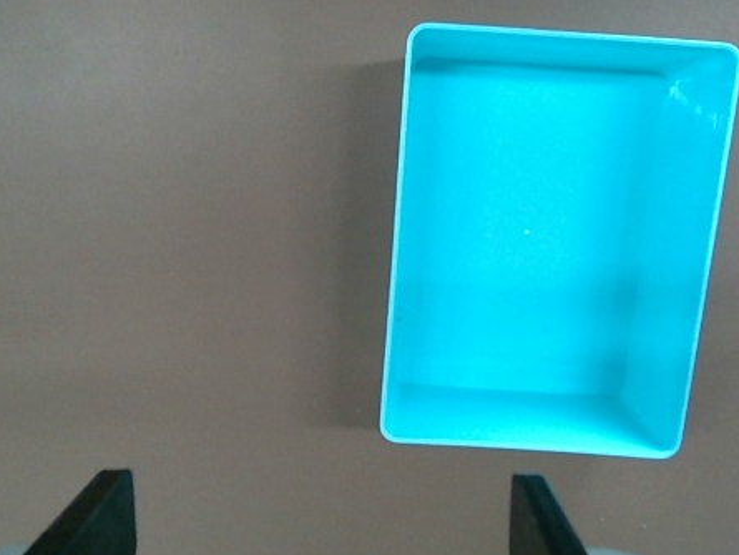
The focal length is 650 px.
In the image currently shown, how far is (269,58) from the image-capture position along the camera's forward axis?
548mm

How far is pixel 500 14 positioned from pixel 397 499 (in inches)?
18.04

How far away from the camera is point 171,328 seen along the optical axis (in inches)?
23.64

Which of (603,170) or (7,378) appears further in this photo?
(7,378)

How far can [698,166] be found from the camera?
490 millimetres

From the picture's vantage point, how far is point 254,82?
552 millimetres

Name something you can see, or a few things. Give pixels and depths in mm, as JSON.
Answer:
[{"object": "empty bin", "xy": [661, 255], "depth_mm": 539}]

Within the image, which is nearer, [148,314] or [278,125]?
[278,125]

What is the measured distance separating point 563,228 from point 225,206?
0.30 meters

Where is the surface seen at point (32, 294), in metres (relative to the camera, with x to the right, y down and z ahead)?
(-0.313, 0.016, 0.595)

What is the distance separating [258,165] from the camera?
0.57 meters

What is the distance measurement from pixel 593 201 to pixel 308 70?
0.28 meters

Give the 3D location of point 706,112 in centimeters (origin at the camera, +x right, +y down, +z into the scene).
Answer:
(25.7, -12.6, 48.2)

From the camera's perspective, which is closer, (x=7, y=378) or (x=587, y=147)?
(x=587, y=147)

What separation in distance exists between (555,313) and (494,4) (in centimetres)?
27.8

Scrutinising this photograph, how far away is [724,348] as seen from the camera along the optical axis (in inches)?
23.41

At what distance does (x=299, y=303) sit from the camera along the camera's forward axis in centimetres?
59.4

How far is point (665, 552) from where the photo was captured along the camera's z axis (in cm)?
64.0
